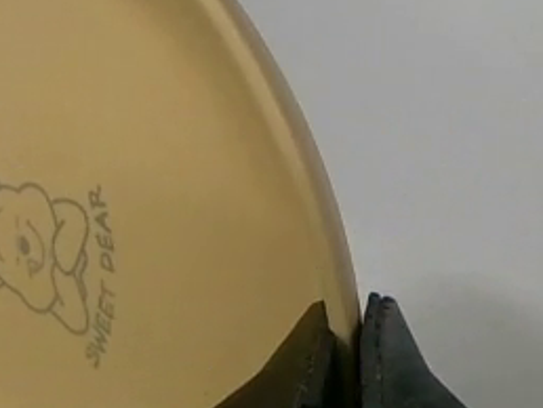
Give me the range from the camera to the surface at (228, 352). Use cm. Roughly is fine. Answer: 17
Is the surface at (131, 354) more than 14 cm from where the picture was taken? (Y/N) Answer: Y.
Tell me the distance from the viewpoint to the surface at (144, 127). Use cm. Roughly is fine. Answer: 17
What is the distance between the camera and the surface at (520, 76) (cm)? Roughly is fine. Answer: 42
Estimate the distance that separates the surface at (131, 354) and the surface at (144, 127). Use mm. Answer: 53
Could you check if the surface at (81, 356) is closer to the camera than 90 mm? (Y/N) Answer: N.
